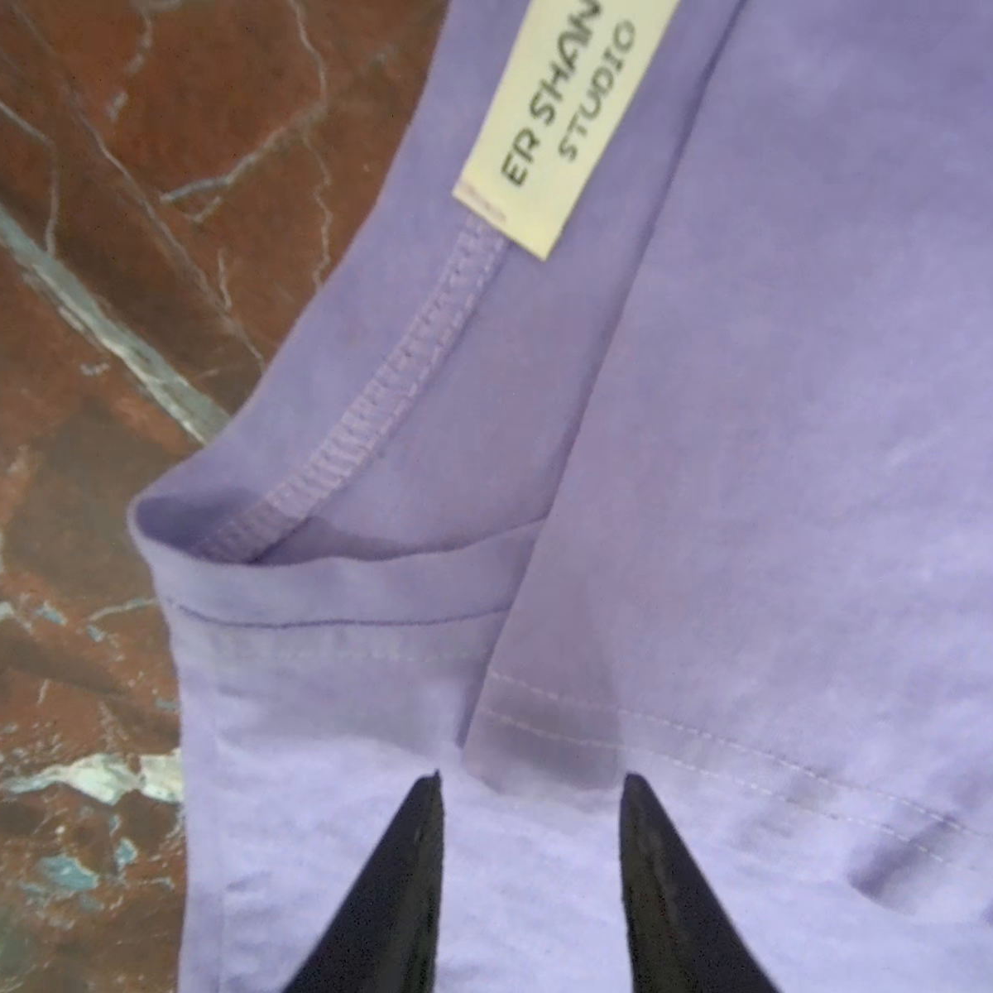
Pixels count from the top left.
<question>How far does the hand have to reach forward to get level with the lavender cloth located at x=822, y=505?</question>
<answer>0.8 inches</answer>
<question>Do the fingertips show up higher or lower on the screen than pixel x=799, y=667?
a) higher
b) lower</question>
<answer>b)</answer>
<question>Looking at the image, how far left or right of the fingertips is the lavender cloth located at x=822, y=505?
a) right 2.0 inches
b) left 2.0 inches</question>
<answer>a)</answer>
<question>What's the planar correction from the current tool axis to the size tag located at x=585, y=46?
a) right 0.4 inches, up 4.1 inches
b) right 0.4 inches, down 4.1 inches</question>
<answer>a)</answer>
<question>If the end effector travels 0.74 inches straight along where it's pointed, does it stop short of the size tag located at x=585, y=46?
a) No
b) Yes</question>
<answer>b)</answer>
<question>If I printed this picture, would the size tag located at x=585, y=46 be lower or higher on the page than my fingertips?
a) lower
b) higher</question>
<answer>b)</answer>
